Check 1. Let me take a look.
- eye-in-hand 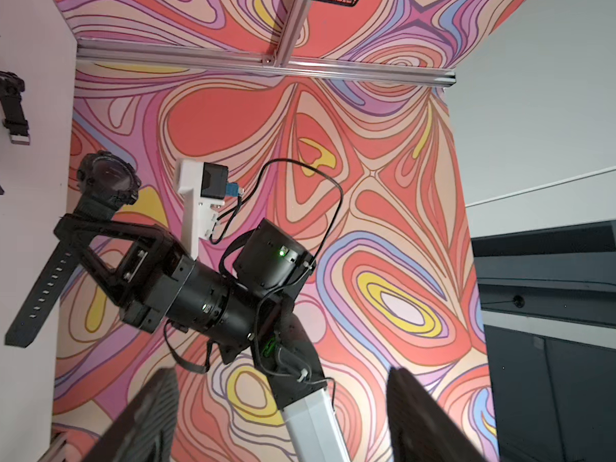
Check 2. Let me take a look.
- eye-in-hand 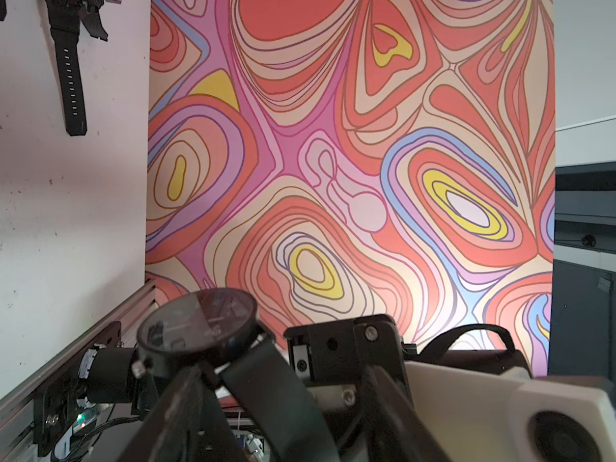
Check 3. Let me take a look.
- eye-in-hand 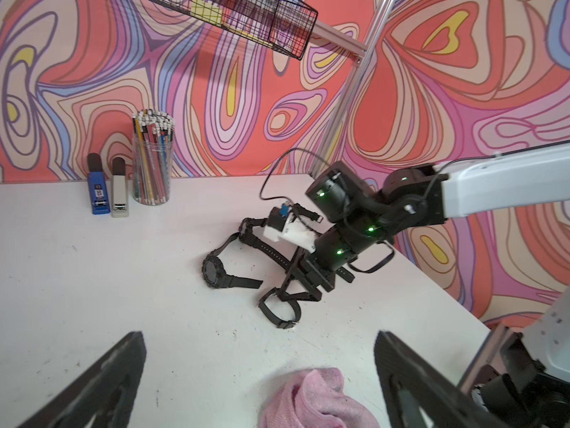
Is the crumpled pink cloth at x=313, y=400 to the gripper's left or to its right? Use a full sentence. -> Relative to the gripper, the crumpled pink cloth at x=313, y=400 is on the right.
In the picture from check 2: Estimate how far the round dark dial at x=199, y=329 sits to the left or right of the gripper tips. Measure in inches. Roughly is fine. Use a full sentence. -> The left/right gap between the gripper fingers and the round dark dial at x=199, y=329 measures 1 inch left.
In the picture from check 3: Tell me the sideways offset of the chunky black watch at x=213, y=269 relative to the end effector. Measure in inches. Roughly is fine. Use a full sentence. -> The arm's lateral step to align the jaws with the chunky black watch at x=213, y=269 is 3 inches left.
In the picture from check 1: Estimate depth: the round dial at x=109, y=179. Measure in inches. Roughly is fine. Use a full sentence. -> Along the camera's viewing axis, the round dial at x=109, y=179 is 12 inches out.
